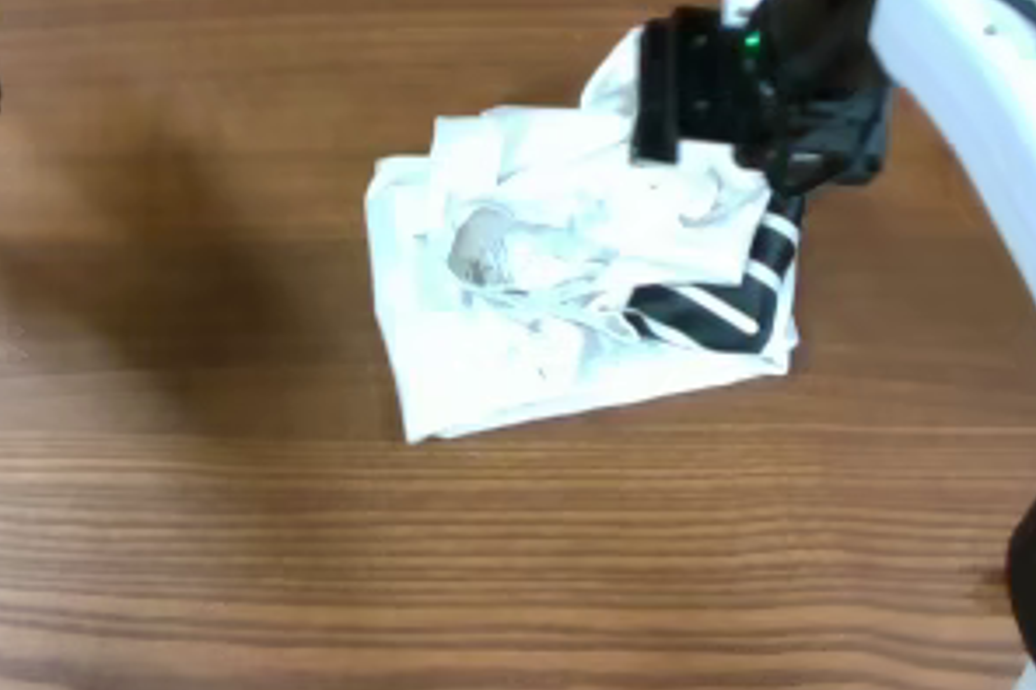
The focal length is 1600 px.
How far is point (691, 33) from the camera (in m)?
0.728
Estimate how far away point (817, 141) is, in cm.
72.4
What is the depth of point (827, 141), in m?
0.725
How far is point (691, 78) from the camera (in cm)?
72.1
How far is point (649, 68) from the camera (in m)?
0.742
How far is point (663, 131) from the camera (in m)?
0.742
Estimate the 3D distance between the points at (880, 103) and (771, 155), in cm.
5.9
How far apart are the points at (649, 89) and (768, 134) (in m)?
0.059
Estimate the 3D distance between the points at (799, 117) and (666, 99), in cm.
6.8
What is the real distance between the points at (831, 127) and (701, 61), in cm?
6.6
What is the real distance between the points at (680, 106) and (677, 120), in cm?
0.7
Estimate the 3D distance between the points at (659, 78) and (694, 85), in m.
0.025
